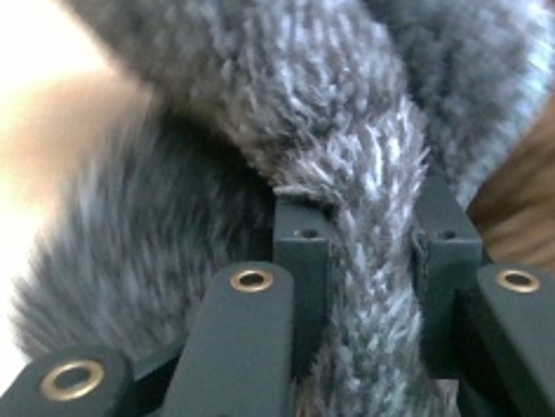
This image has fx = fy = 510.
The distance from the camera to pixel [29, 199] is 15.0 centimeters.
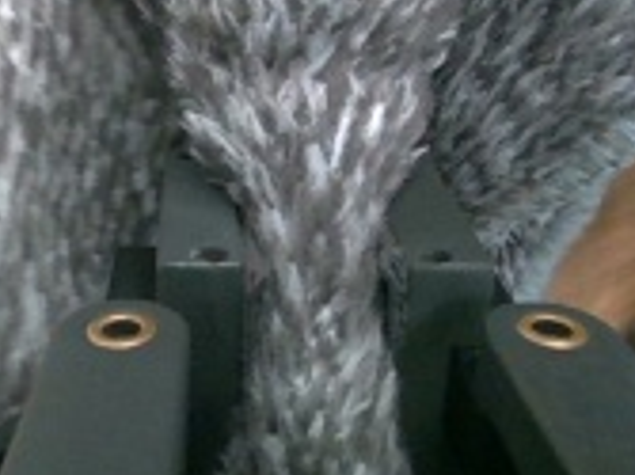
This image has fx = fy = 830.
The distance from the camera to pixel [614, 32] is 10.6 centimeters.
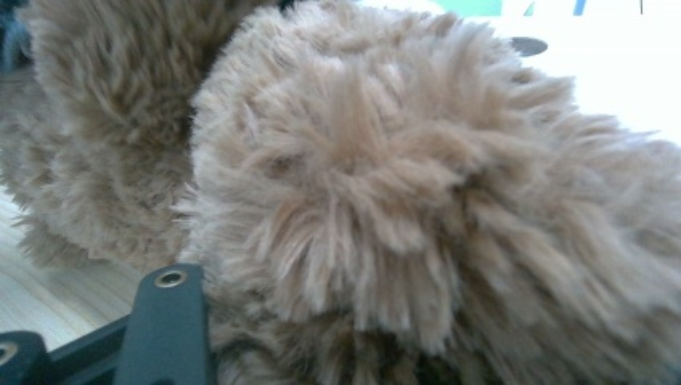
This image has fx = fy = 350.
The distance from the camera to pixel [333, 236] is 6.3 centimeters.
